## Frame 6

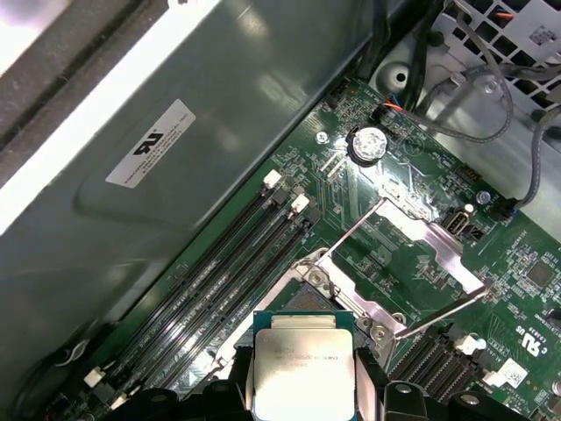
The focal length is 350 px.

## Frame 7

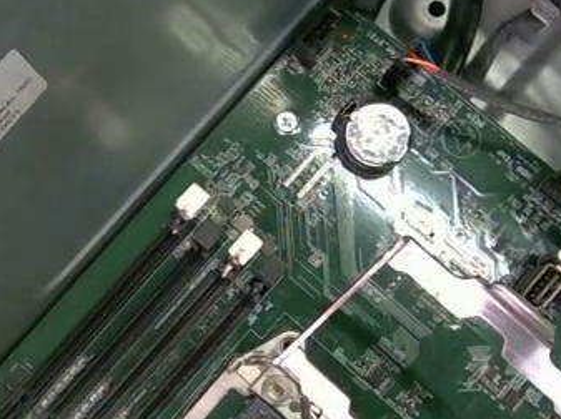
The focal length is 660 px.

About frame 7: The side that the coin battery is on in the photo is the right.
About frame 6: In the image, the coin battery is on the right.
